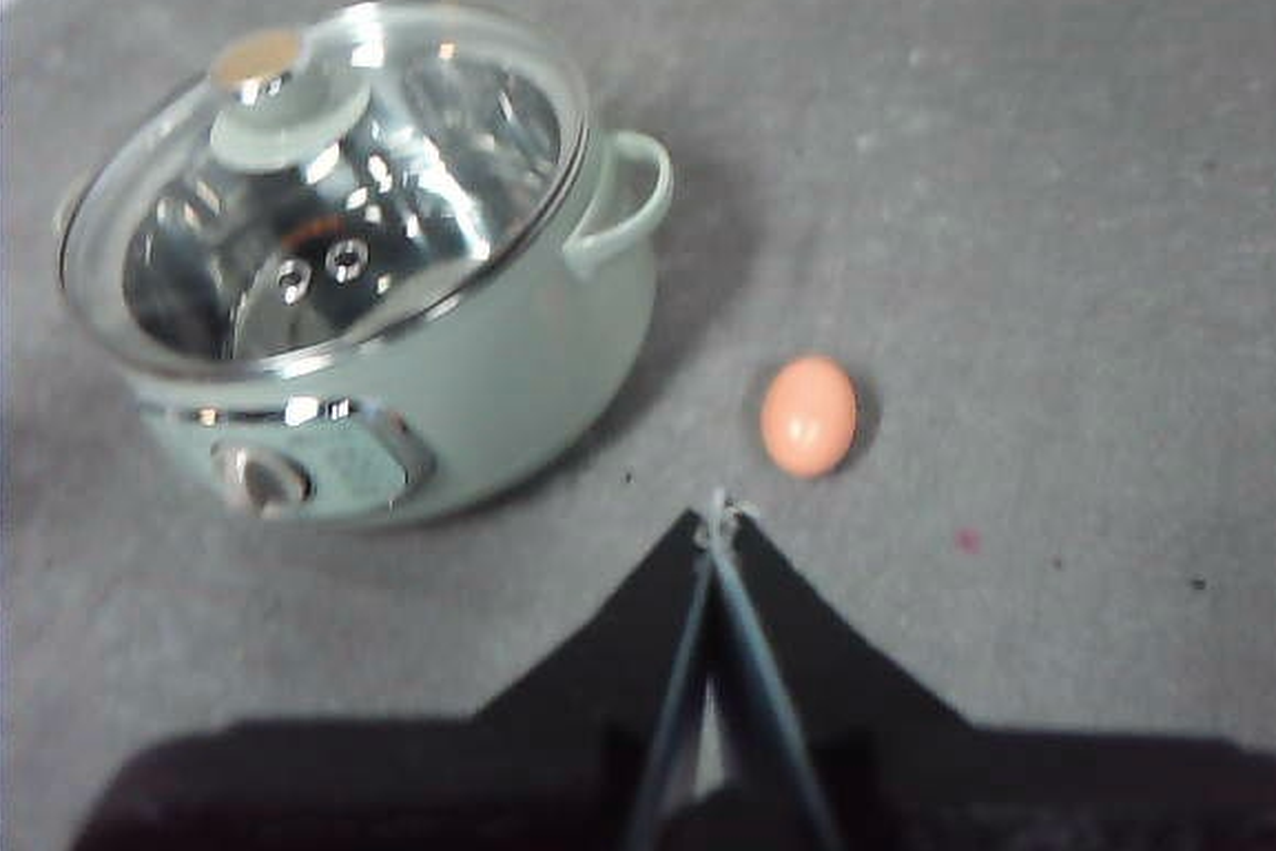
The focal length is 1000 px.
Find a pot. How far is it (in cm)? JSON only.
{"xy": [377, 298], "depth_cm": 52.7}
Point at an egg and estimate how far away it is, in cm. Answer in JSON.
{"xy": [807, 411], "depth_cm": 43.6}
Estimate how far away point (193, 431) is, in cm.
39.5
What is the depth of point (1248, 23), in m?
0.587
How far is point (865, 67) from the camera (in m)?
0.628
